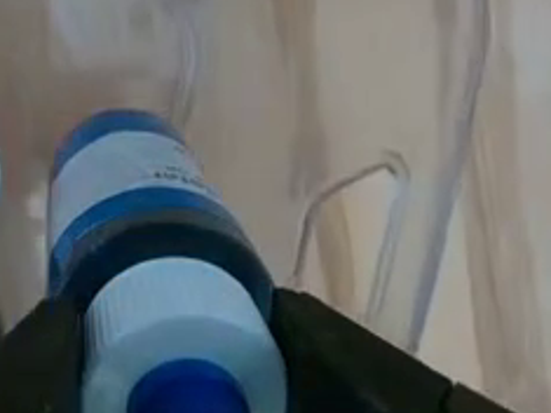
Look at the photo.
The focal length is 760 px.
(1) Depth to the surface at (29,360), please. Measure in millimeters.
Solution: I'd estimate 79 mm.
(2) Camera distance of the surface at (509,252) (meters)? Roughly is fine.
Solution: 0.26 m from the camera.
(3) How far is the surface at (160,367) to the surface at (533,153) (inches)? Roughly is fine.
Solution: It comes to 8 in.
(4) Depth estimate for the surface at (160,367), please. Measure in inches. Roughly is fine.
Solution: About 4 in from the camera.
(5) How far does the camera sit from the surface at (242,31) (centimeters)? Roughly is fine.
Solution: Depth: 21 cm.
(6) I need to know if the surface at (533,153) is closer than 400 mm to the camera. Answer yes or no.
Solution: yes
